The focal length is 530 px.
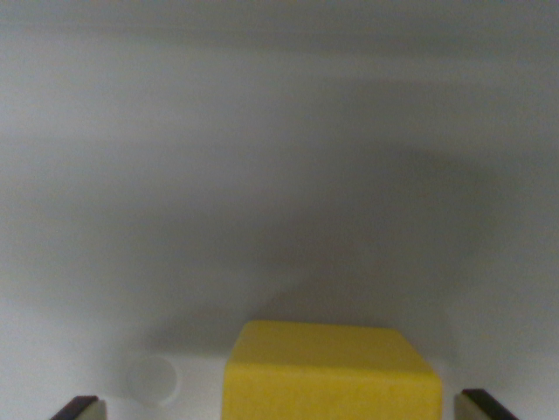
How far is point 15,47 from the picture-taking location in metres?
0.15

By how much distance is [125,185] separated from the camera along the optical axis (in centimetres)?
15.1

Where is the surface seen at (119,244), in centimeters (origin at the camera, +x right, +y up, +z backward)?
(-4.6, -0.8, -15.2)

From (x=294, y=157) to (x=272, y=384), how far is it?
2.60 inches

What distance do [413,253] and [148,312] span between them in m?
0.08

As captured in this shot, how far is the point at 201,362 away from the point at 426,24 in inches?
4.49

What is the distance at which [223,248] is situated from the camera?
0.498 feet

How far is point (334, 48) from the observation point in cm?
15.0

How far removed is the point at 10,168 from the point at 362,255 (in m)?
0.10

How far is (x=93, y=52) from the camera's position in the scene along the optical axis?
0.15 meters

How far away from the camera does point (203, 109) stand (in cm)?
15.1

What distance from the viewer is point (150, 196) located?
0.15m

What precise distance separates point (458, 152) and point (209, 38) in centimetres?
7.7

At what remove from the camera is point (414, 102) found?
0.493 ft

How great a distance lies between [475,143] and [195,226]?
0.08m

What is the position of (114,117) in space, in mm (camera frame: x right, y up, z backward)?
(-47, 27, -151)

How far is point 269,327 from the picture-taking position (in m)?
0.14

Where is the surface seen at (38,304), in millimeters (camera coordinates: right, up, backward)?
(-69, -25, -152)
